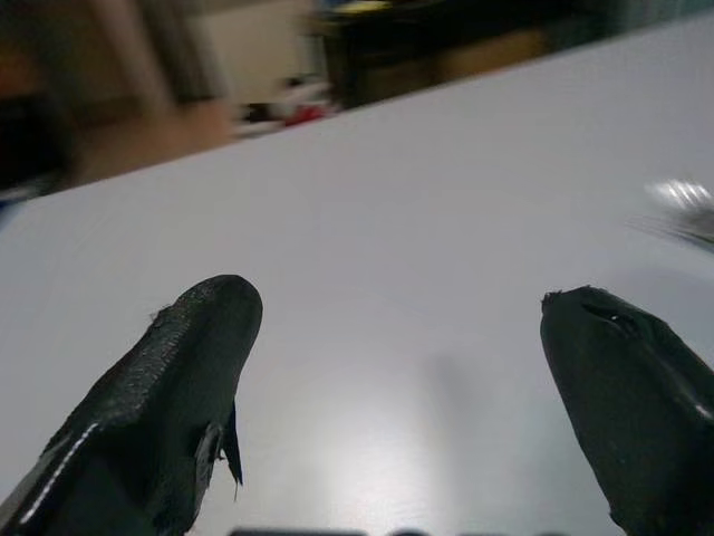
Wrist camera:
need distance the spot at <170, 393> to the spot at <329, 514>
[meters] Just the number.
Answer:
0.144
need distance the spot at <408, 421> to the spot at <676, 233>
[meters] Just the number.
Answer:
0.216
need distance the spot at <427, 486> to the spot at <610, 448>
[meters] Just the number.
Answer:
0.125
